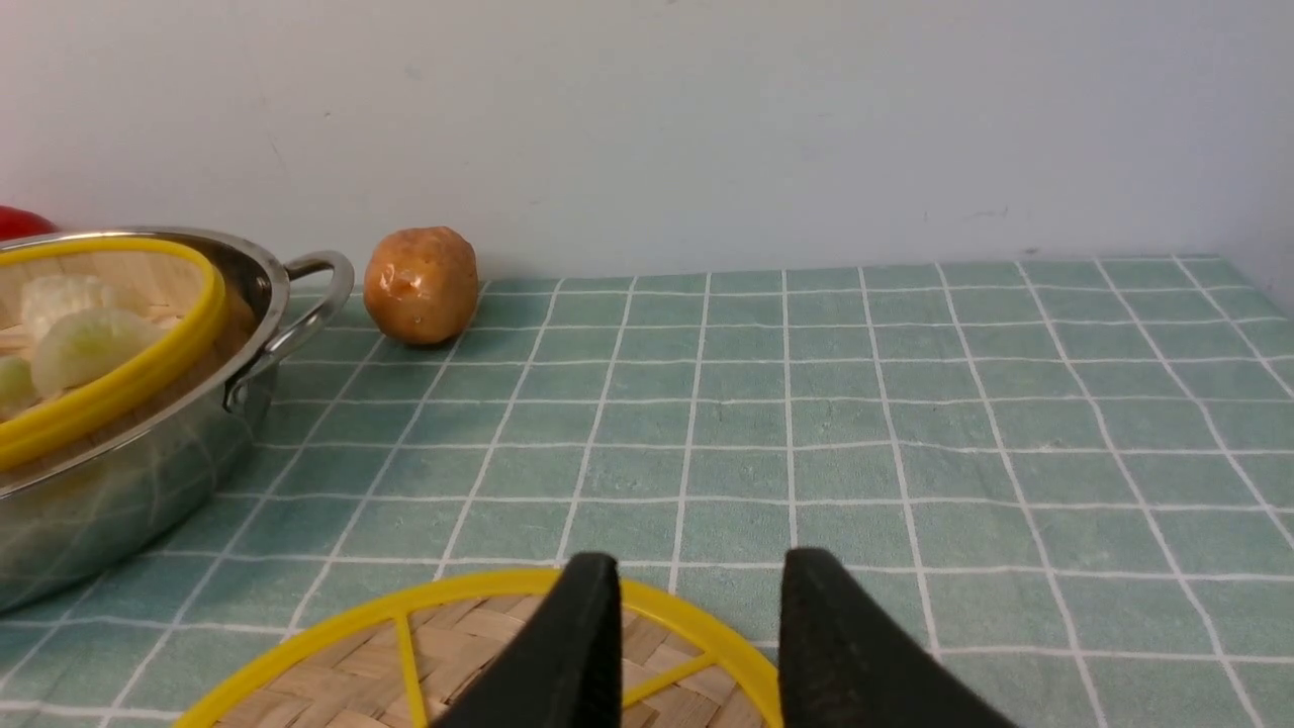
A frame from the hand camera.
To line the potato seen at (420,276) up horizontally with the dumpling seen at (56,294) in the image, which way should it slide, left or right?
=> left
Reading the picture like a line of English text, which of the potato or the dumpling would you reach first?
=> the dumpling
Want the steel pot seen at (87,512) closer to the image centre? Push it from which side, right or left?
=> left
